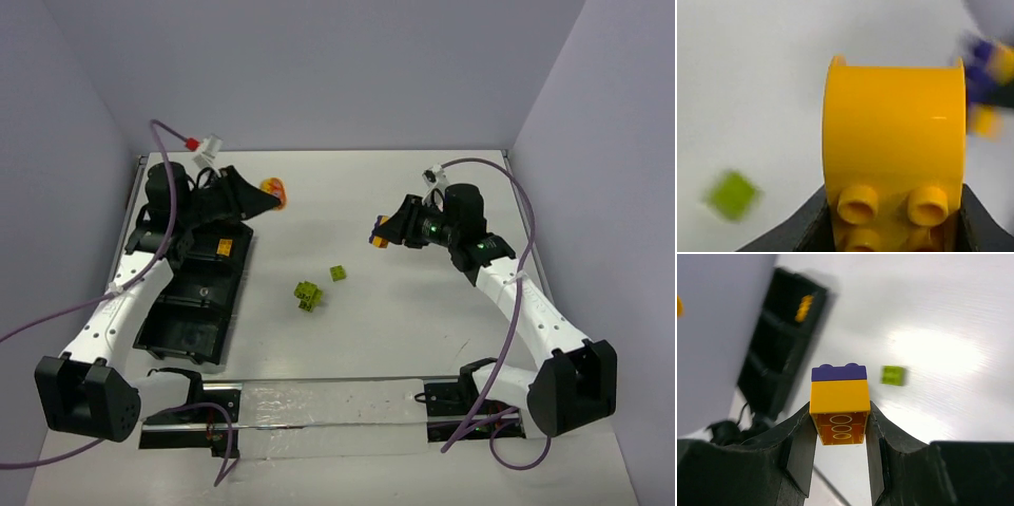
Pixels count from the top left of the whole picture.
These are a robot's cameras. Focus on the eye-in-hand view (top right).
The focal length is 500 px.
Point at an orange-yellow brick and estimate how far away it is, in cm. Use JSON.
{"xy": [895, 158], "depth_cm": 10.9}
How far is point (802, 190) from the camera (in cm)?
47.7
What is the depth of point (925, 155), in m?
0.109
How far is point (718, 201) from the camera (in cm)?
41.3
